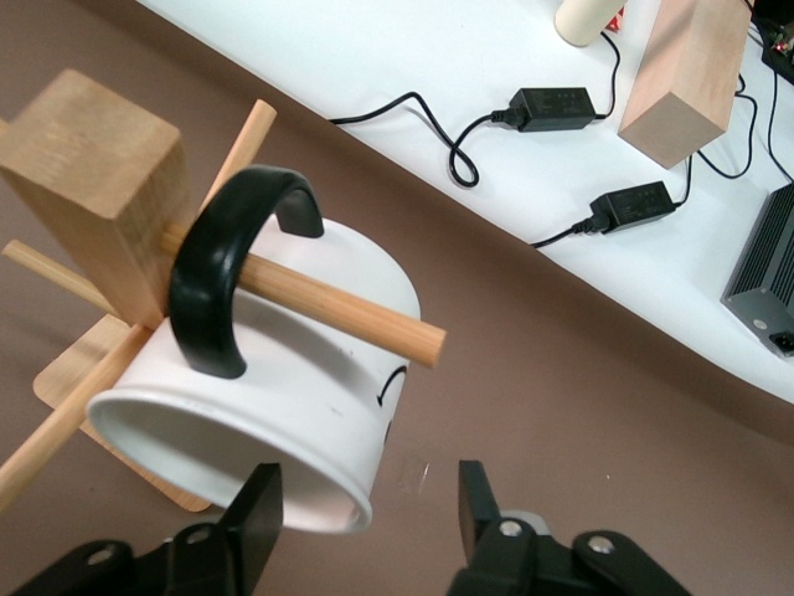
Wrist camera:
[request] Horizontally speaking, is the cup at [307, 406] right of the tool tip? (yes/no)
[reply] no
